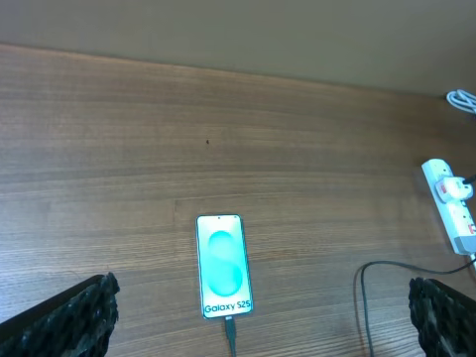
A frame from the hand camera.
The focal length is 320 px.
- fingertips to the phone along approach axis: 287 mm
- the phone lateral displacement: 65 mm left
